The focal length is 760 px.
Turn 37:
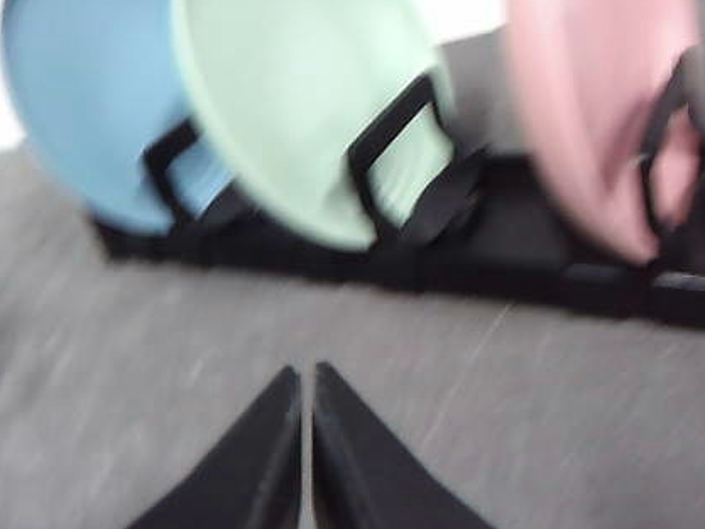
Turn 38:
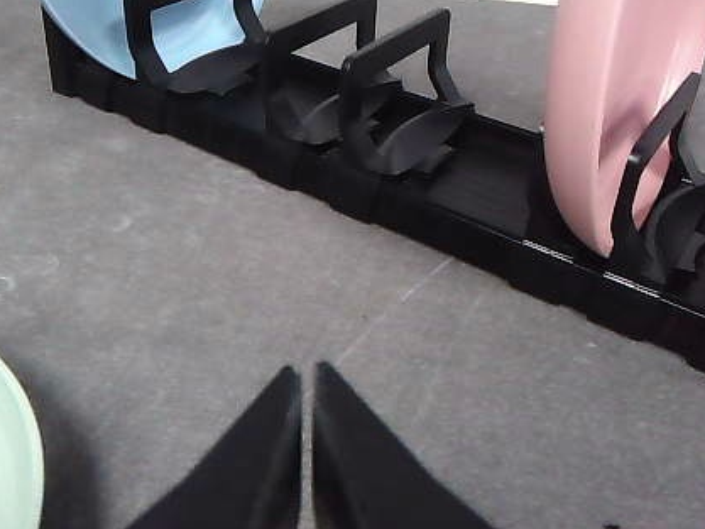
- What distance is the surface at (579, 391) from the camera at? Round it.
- 30 cm.
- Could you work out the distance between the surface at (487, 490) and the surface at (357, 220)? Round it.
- 16 cm.
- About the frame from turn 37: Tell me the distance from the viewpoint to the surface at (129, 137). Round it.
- 49 cm.
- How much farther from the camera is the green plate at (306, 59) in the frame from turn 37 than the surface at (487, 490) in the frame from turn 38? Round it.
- 17 cm.
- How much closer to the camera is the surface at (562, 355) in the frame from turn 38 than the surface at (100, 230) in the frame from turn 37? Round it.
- 18 cm.
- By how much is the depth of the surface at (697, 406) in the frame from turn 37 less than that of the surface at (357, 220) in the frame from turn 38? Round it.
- 9 cm.
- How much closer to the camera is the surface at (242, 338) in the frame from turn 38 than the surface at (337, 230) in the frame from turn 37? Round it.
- 8 cm.
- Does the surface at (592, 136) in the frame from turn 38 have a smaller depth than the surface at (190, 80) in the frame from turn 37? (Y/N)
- Y.
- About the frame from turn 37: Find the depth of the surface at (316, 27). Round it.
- 44 cm.
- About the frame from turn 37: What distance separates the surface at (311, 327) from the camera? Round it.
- 39 cm.
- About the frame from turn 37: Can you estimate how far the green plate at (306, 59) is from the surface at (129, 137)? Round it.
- 14 cm.
